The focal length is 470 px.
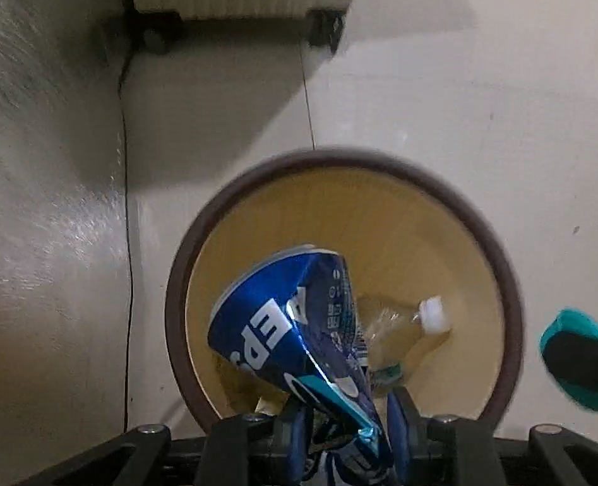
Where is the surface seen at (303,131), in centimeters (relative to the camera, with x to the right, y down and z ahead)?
(0.4, -16.1, 67.0)

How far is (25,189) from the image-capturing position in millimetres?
297

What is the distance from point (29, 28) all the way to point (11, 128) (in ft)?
0.284

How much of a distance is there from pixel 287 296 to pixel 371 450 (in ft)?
0.159

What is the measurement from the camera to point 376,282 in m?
0.430

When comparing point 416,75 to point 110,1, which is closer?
point 110,1

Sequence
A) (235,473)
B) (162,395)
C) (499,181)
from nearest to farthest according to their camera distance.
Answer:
(235,473)
(162,395)
(499,181)

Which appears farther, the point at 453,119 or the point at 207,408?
the point at 453,119

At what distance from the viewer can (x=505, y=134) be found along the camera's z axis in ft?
2.350

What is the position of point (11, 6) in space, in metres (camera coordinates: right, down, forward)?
(-0.204, -0.168, 0.253)

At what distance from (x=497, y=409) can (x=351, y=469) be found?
0.210 m

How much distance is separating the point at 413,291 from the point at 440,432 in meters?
0.321

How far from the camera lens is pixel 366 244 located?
1.352ft

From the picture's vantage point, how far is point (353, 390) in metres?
0.125

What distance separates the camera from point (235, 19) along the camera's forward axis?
75.3 centimetres

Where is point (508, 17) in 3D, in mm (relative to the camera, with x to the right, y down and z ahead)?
(436, -504, 866)

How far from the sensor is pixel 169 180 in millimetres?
615

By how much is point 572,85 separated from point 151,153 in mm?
798

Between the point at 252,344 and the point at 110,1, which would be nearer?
the point at 252,344

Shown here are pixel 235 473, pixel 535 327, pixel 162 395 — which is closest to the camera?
pixel 235 473

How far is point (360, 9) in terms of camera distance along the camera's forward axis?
805mm

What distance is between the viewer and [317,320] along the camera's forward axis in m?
0.134

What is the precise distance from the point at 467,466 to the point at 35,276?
32.2 centimetres
